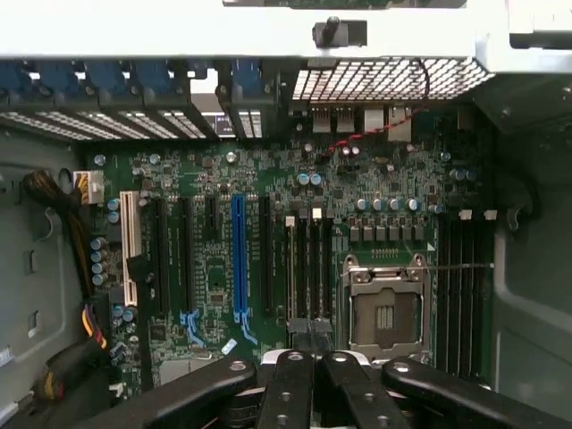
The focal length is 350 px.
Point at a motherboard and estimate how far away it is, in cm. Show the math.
Location: (264, 237)
Endpoints: (93, 273), (439, 238)
Size in pixels = sqrt((439 - 93)**2 + (273 - 238)**2) = 348 px
Actual size ~ 27.6 cm
Depth = focal length * actual size / size in pixels = 350 * 27.6 / 348 = 27.8 cm
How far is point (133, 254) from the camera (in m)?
0.262
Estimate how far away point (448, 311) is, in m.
0.291
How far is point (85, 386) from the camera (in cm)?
22.8
